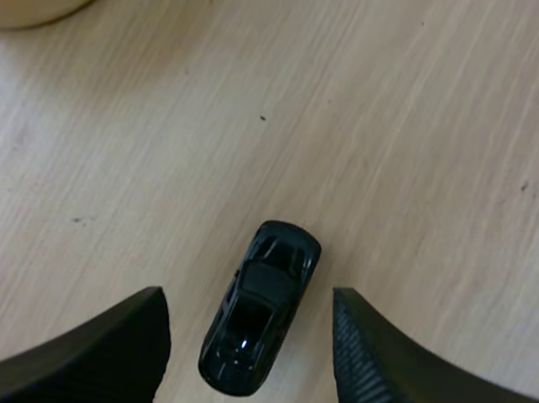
gripper aperture needed for the car?
(1) 0.048m
(2) 0.026m
-> (2) 0.026m
How much does the car measure along its longest side?
(1) 0.132m
(2) 0.066m
(3) 0.034m
-> (2) 0.066m
